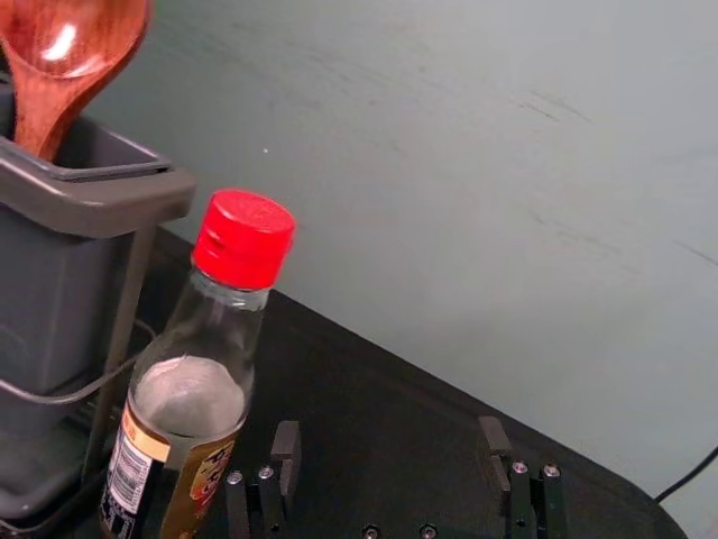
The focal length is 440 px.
[request] Which one is farther, camera-wise: pixel column 160, row 199 or pixel column 350, row 393?
[reply] pixel column 350, row 393
[request] camera to pixel column 195, row 81 distance pls
Measure in cm. No need to be exact.
[reply] 72
[request] Would pixel column 651, row 208 be farther from the viewpoint than pixel column 338, row 290? Return a boolean.
[reply] false
